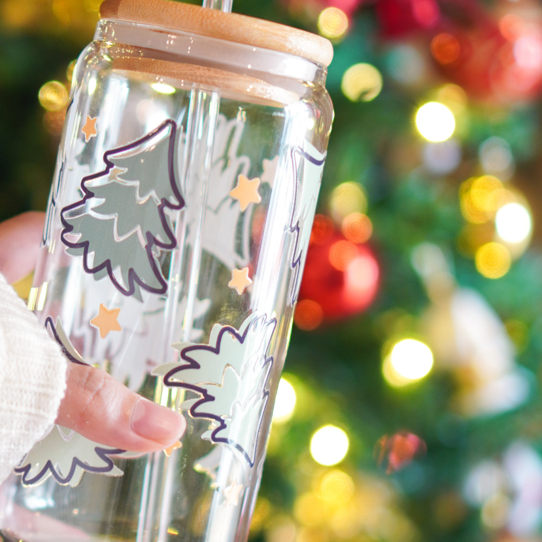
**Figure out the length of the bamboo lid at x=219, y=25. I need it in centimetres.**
5.8 cm.

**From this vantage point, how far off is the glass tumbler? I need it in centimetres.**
36.3 cm.

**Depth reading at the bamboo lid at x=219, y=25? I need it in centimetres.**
33.6 cm.

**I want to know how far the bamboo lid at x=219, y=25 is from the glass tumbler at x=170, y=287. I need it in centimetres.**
7.2 cm.

